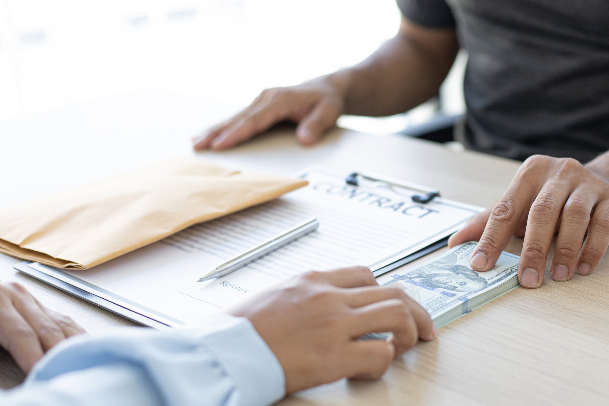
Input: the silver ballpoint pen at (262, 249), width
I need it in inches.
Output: 0.4
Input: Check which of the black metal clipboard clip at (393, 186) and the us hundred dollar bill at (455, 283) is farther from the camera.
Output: black metal clipboard clip
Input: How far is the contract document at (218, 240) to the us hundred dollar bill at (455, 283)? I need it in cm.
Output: 20.2
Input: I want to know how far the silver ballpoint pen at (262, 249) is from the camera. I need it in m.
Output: 0.695
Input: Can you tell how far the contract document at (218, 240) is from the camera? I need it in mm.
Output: 732
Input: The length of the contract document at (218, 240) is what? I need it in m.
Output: 0.355
